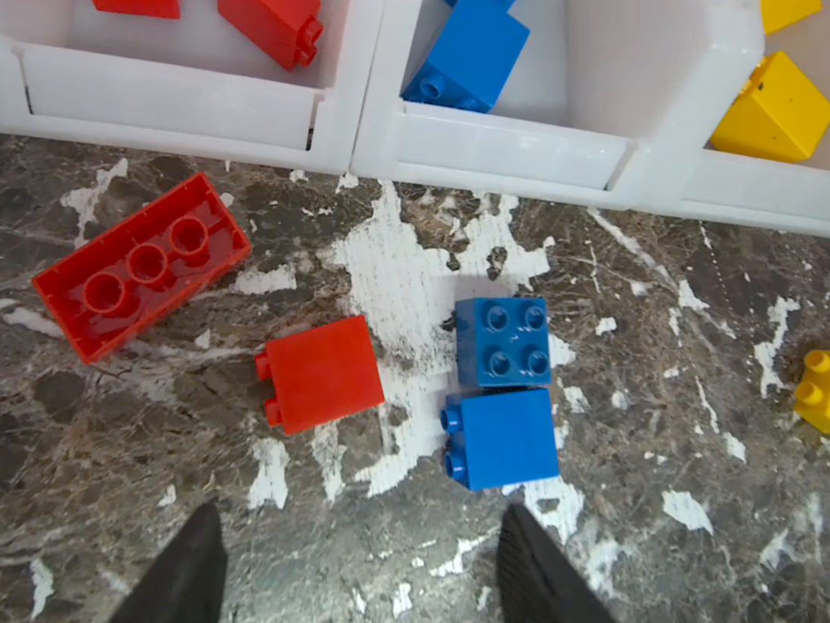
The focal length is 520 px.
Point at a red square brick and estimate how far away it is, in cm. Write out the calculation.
Location: (322, 372)
Edge pixels: (274, 390), (376, 359)
Span in the image = sqrt((376 - 274)^2 + (390 - 359)^2) = 107 px
Real span: about 3.8 cm
Distance from the camera = focal length * real span / span in the image = 520 * 3.8 / 107 = 18.5 cm
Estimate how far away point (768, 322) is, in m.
0.255
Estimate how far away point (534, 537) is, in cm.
8.2
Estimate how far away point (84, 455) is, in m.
0.182
